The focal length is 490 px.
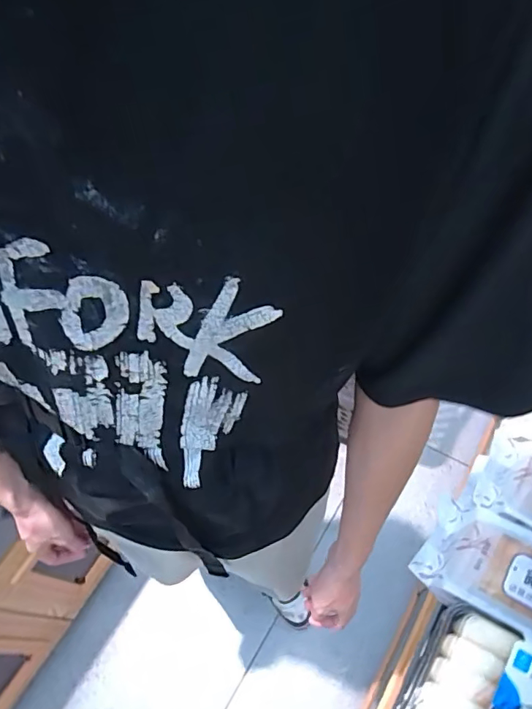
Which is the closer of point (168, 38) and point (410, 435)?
point (168, 38)

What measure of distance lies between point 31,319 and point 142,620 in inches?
43.83

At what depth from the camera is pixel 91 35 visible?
6.70 inches

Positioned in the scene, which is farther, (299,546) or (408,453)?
(299,546)

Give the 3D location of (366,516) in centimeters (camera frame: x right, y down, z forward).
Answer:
(9.4, 15.2, 42.9)

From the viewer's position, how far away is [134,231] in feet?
0.706

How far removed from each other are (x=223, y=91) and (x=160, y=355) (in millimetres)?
146

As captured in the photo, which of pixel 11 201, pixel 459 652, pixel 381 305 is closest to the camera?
pixel 11 201

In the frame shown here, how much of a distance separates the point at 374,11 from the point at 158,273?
4.92 inches

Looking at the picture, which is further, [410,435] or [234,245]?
[410,435]

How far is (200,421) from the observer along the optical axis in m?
0.351

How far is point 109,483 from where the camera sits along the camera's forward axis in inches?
15.54

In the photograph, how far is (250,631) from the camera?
3.626ft

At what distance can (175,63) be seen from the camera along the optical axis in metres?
0.175

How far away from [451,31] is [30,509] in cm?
53.1

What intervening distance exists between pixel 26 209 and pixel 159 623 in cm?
117.3

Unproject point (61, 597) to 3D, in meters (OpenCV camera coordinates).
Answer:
(-0.429, 0.524, 1.023)

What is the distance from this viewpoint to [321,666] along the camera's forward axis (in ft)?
3.404

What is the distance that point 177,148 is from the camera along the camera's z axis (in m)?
0.189

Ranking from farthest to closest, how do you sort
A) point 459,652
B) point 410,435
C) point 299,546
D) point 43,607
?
point 43,607 > point 299,546 > point 459,652 > point 410,435

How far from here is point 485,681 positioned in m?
0.447

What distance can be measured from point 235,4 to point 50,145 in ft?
0.253

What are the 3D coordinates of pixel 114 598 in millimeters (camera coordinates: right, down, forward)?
(-358, 592, 1141)
